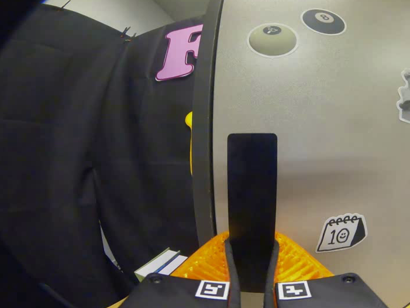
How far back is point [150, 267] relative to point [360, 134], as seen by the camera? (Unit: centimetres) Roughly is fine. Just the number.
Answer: 17
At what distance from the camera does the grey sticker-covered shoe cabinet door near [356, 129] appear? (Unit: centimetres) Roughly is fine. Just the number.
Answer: 11
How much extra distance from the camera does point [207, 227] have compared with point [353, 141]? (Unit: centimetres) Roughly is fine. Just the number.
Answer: 4
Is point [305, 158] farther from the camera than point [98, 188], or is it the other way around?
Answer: point [98, 188]
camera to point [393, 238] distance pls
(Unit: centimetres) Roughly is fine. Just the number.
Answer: 9
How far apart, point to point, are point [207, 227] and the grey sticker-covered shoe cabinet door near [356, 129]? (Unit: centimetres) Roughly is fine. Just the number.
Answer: 15
